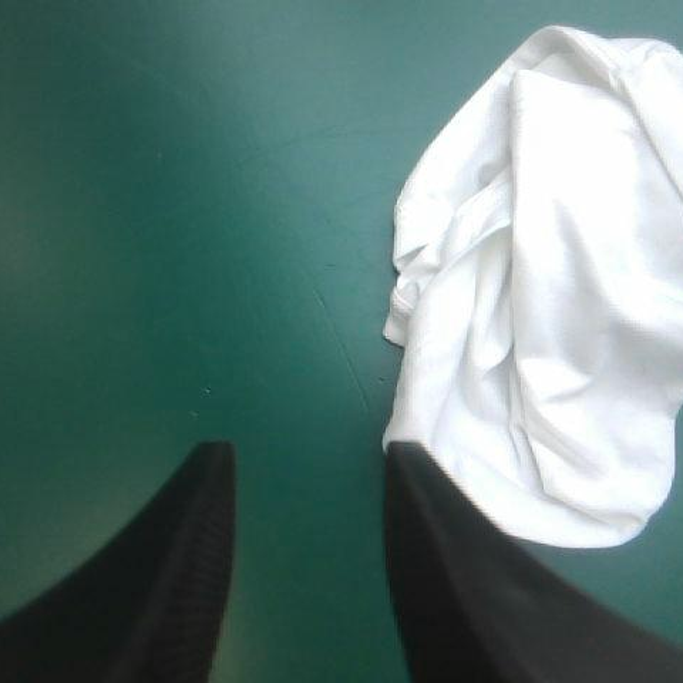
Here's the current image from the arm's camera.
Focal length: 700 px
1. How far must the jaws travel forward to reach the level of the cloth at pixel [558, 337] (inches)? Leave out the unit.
7.2
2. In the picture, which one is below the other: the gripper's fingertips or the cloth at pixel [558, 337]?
the gripper's fingertips
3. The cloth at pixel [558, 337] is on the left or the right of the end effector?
right
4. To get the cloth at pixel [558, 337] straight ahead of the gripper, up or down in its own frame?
down
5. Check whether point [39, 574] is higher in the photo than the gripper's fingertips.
no
